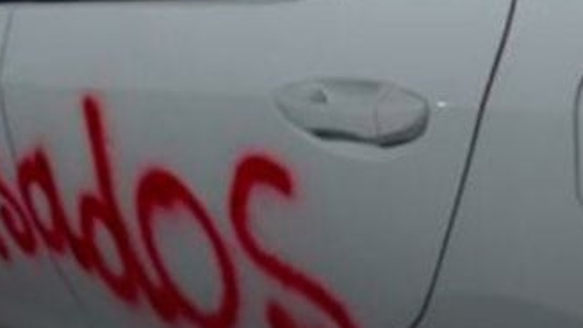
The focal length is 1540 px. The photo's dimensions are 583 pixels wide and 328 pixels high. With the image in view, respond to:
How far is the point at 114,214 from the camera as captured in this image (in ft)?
8.42

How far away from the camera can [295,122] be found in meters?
2.10

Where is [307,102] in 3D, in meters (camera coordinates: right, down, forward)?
(0.02, -0.08, 2.07)

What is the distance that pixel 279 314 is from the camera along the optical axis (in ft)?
7.52

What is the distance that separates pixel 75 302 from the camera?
2903 mm

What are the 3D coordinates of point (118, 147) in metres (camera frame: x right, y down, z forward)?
(-0.27, -0.03, 2.48)

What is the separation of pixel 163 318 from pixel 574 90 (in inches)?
42.9

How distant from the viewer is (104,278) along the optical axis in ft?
8.96

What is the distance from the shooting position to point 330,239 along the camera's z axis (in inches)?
82.7

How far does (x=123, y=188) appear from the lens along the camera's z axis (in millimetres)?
2507

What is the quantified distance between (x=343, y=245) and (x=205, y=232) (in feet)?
1.09

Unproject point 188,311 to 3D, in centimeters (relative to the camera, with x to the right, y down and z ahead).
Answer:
(-17, 24, 252)

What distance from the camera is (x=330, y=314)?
2.18 meters

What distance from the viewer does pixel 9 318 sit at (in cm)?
324

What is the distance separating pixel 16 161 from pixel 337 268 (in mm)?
881

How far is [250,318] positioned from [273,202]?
256 millimetres
